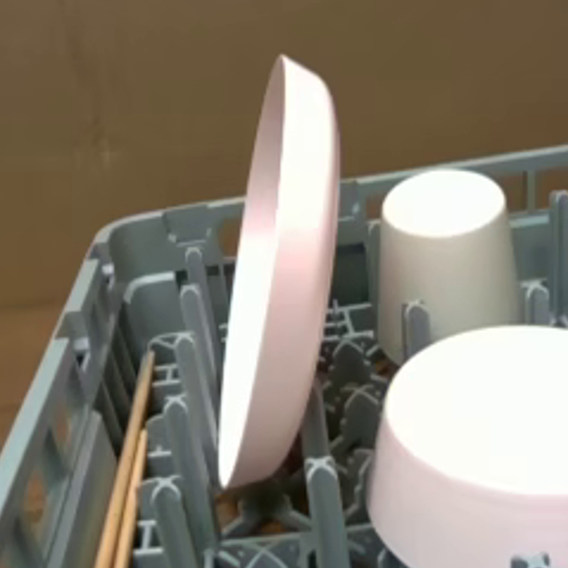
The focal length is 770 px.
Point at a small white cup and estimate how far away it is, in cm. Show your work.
Position in the image: (447, 243)
Edges: (379, 271), (511, 253)
Span in pixels = sqrt((511 - 379)^2 + (271 - 253)^2) = 133 px
True span: about 6.1 cm
Distance = focal length * true span / span in pixels = 770 * 6.1 / 133 = 35.3 cm
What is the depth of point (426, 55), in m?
0.55
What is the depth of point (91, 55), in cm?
56.3
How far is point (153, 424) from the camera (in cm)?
40.5
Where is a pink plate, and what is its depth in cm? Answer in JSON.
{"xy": [284, 267], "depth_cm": 25.2}
